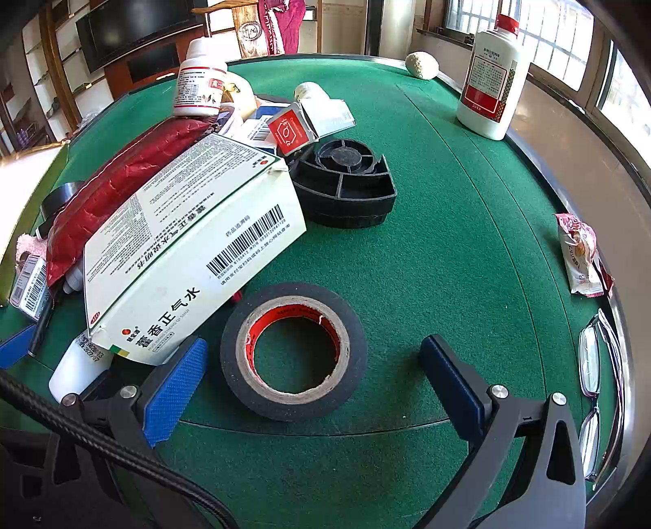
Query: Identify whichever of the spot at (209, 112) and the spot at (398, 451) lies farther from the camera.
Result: The spot at (209, 112).
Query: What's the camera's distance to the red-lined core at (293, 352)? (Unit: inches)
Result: 4.3 in.
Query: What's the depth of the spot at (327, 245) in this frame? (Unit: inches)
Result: 5.5 in.
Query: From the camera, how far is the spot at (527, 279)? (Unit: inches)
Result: 4.9 in.
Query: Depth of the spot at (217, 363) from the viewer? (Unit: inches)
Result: 4.1 in.
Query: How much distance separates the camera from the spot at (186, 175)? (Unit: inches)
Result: 3.8 in.
